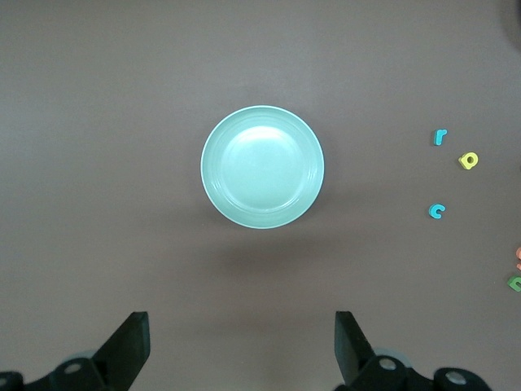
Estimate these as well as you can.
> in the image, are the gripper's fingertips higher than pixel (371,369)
Yes.
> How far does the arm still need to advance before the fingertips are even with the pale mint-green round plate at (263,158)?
About 36.5 cm.
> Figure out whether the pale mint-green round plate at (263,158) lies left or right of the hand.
Should be right.
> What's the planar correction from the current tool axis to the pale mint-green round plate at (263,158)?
The gripper should go 1.0 cm to the right and 9.7 cm up.
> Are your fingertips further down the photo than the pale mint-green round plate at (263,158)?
Yes.
